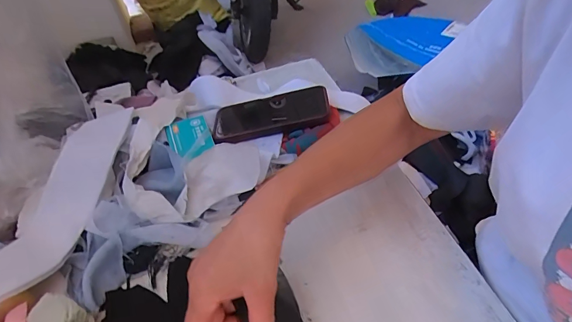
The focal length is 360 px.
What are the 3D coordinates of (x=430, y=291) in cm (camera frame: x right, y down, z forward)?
(14.0, 12.5, 34.9)

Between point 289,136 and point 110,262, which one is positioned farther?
point 289,136

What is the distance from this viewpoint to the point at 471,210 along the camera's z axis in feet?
2.790

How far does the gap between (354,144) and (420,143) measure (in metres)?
0.093

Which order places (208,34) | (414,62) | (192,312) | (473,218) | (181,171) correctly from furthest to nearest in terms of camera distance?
(208,34) → (414,62) → (473,218) → (181,171) → (192,312)

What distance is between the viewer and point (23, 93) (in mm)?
496

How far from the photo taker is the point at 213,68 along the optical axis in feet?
4.429

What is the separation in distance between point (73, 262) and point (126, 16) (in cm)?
184.7

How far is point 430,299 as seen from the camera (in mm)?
344

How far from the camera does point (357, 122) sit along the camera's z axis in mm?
365

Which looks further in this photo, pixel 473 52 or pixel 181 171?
pixel 181 171

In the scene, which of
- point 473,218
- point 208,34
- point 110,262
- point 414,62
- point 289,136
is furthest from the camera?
point 208,34

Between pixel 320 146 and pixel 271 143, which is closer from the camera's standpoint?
pixel 320 146

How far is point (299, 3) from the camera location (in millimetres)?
1767

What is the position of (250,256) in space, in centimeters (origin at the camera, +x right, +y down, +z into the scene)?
(-2.8, 7.5, 28.2)

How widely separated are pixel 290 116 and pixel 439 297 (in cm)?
27.7

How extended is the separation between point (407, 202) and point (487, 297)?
0.118 m

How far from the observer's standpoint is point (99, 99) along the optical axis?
0.662 m

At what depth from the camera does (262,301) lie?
11.02 inches

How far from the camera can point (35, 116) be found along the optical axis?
1.675ft

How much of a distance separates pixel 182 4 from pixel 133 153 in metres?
1.350

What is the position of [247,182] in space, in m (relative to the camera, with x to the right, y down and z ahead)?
(-0.046, 0.026, 0.424)

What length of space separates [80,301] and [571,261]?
40.7 cm
